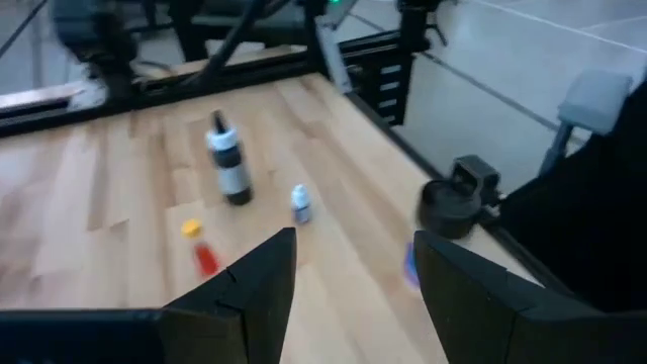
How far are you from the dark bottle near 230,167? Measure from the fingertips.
About 274 millimetres straight-line.
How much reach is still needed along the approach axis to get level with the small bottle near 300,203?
About 229 millimetres.
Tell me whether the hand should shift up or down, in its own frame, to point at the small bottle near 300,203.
Move the gripper down.
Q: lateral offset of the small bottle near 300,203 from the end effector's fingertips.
Roughly 38 millimetres to the left.
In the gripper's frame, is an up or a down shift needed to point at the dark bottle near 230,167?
It's down.
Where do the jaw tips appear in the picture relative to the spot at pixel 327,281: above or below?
The jaw tips appear above the spot at pixel 327,281 in the picture.
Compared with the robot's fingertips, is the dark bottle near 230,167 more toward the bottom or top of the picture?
The dark bottle near 230,167 is nearer the top of the picture than the robot's fingertips.
